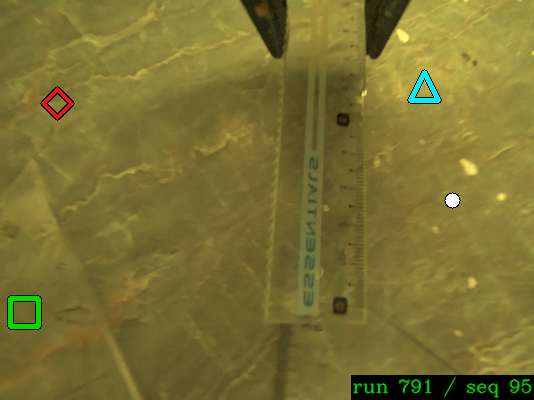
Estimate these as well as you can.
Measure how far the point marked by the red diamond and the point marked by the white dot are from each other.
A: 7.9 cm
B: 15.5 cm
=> B
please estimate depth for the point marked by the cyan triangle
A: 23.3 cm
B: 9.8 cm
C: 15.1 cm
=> B
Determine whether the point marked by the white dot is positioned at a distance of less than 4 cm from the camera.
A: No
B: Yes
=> A
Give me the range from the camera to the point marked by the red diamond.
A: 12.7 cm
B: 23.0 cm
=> A
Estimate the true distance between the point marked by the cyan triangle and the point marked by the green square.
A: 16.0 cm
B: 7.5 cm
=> A
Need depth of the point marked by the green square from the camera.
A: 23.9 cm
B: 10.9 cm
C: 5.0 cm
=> B
